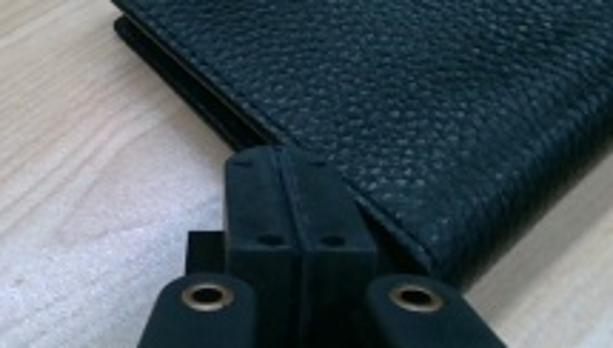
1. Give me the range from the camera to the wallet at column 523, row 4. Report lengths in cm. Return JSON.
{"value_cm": 11.6}
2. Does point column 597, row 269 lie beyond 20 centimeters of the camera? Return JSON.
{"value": false}
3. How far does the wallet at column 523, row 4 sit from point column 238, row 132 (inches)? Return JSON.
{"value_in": 2.2}
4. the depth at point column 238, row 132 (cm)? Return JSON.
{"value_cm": 11.9}
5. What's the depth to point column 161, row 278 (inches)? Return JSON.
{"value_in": 4.4}
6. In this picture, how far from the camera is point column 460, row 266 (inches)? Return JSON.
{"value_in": 3.7}
